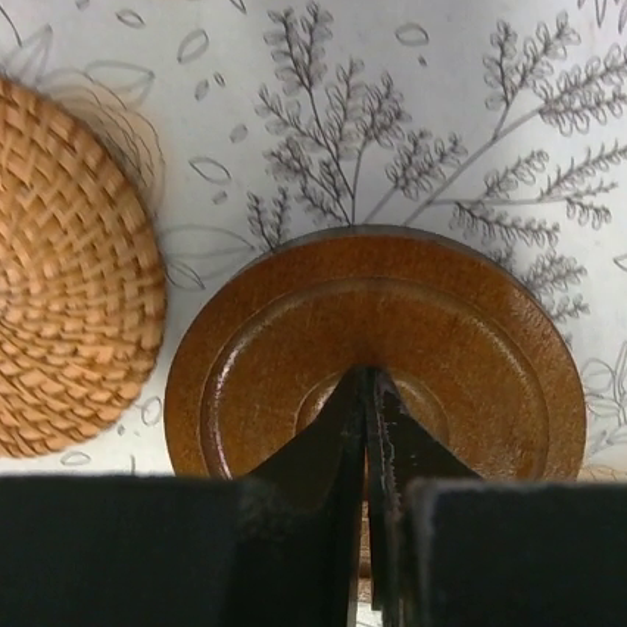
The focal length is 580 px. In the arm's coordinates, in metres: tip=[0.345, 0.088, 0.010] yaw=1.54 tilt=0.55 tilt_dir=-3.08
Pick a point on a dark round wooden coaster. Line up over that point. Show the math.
Dark round wooden coaster: at (402, 300)
Where the gripper would land: (369, 374)
Error right in the image ≈ 0.009 m
Error up in the image ≈ 0.023 m
Image right, in the arm's axes = (cos(yaw), sin(yaw)) = (cos(1.54), sin(1.54)) = (0.031, 1.000)
Image up, in the arm's axes = (-sin(yaw), cos(yaw)) = (-1.000, 0.031)
Move = error right · image right + error up · image up = 0.009 · (0.031, 1.000) + 0.023 · (-1.000, 0.031) = (-0.023, 0.010) m
Target = tip + move = (0.345, 0.088) + (-0.023, 0.010) = (0.322, 0.098) m
Distance to move = √((-0.023)² + 0.010²) = 0.025 m
Already lined up (within 0.02 m)? 0.025 ≥ 0.02, so no
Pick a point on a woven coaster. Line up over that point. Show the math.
Woven coaster: at (30, 283)
Where the gripper would land: (369, 374)
Error right in the image ≈ -0.086 m
Error up in the image ≈ 0.025 m
Image right, in the arm's axes = (cos(yaw), sin(yaw)) = (cos(1.54), sin(1.54)) = (0.031, 1.000)
Image up, in the arm's axes = (-sin(yaw), cos(yaw)) = (-1.000, 0.031)
Move = error right · image right + error up · image up = -0.086 · (0.031, 1.000) + 0.025 · (-1.000, 0.031) = (-0.028, -0.085) m
Target = tip + move = (0.345, 0.088) + (-0.028, -0.085) = (0.317, 0.003) m
Distance to move = √((-0.028)² + (-0.085)²) = 0.089 m
Already lined up (within 0.02 m)? 0.089 ≥ 0.02, so no
